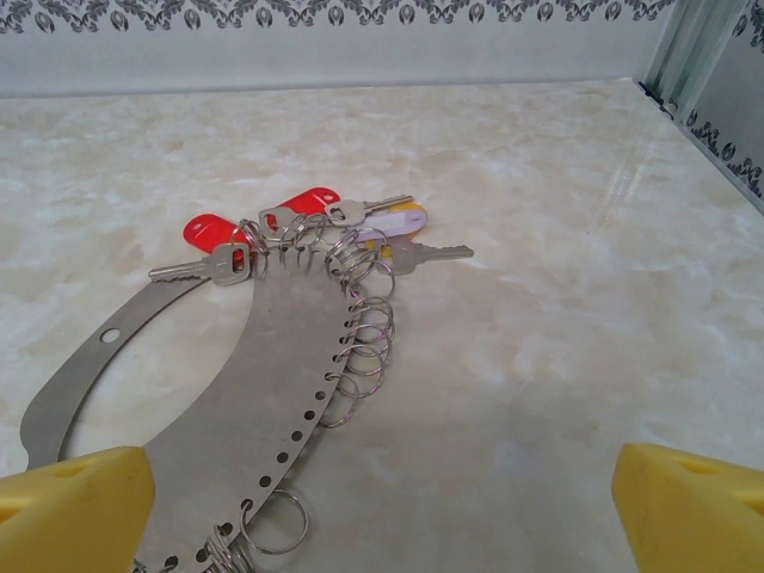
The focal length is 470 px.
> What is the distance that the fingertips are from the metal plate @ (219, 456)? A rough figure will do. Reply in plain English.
The gap from the gripper tips to the metal plate @ (219, 456) is around 11 cm.
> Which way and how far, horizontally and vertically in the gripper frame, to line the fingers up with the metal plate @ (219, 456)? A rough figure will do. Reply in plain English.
The sideways and vertical offset from the gripper's axis to the metal plate @ (219, 456) is 6 cm left and 6 cm down.
